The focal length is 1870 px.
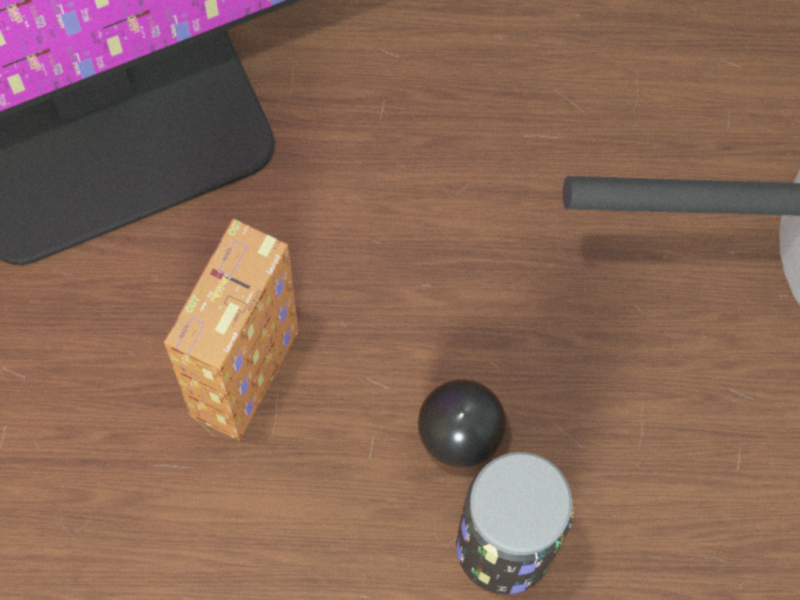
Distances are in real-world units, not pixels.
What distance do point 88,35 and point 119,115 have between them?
13.0cm

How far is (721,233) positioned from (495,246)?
0.539 feet

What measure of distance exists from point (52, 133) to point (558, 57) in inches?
14.85

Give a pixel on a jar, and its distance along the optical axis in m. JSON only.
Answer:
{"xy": [513, 522], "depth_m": 1.129}

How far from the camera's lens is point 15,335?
51.86 inches

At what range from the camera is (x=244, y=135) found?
1.36 meters

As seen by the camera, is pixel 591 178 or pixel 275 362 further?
pixel 275 362

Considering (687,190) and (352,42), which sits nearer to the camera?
(687,190)

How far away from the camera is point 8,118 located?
53.47 inches

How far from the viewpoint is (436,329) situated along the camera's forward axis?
1324 mm

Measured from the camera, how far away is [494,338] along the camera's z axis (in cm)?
132.2

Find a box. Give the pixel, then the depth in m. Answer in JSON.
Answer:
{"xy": [234, 329], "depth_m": 1.130}

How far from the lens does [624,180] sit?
121.4 centimetres

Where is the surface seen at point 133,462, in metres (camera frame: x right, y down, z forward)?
(-0.184, 0.112, 1.290)

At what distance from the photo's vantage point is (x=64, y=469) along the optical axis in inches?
50.70

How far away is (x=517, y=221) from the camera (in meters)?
1.35

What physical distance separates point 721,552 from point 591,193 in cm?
27.0

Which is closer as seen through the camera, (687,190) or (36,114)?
(687,190)

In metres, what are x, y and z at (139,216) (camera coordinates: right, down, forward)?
(-0.187, -0.060, 1.338)
